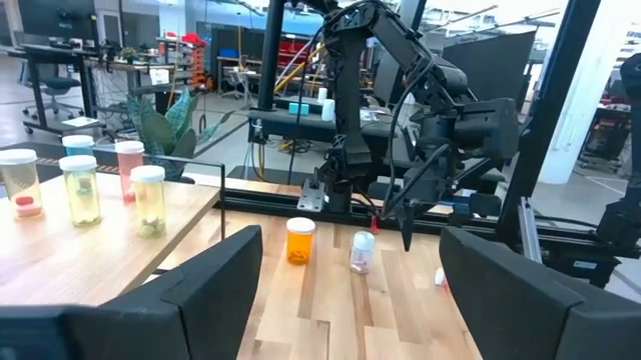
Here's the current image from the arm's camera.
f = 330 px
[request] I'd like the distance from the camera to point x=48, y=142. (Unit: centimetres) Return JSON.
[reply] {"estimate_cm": 324.8}
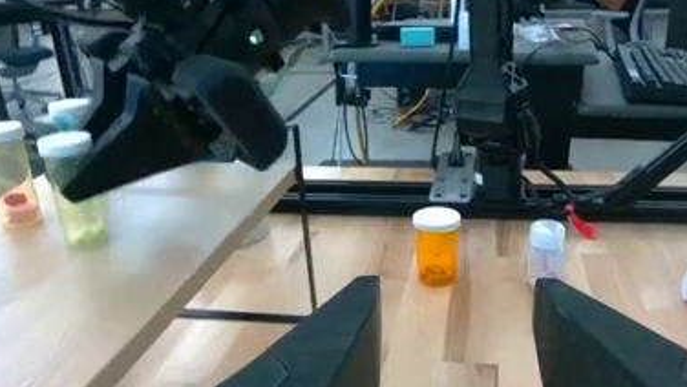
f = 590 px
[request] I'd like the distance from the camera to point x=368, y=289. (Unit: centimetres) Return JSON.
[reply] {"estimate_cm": 9.9}
